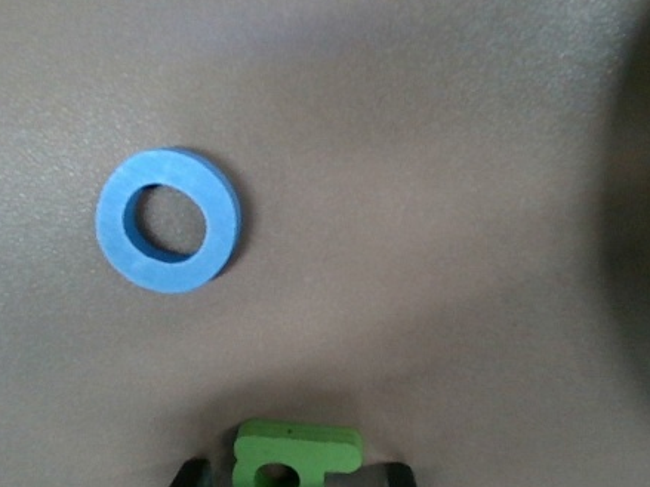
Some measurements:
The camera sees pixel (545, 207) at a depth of 13.6 centimetres.
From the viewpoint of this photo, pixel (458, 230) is 13.7 centimetres away.
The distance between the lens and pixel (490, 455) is 14.8 centimetres.
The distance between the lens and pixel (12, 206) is 13.9 centimetres.
